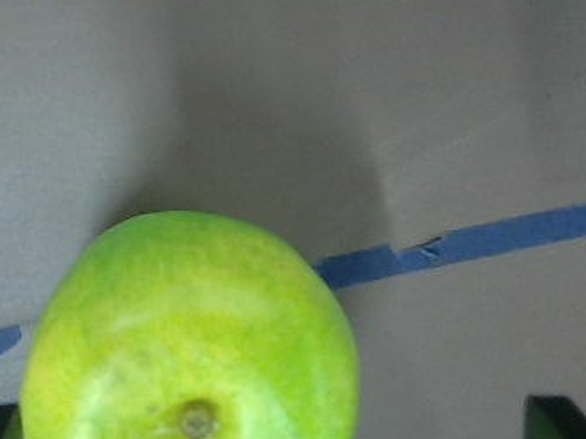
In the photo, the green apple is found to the left of the gripper.
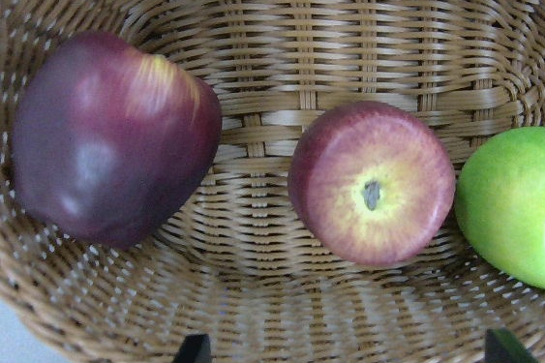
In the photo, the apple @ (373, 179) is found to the right of the gripper.
